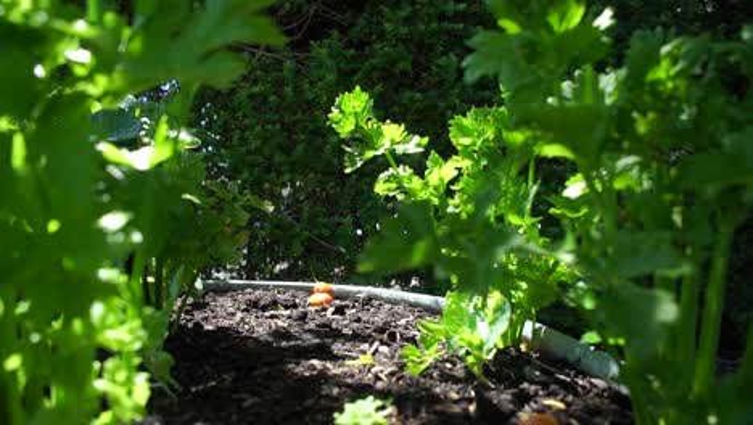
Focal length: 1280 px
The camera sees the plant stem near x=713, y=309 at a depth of 121 cm.
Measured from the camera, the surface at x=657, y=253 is 110 cm away.
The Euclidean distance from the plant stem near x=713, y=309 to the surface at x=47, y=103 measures 64 cm.
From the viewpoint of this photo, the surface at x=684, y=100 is 117 cm away.
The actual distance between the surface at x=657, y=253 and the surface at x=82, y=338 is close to 50 cm.
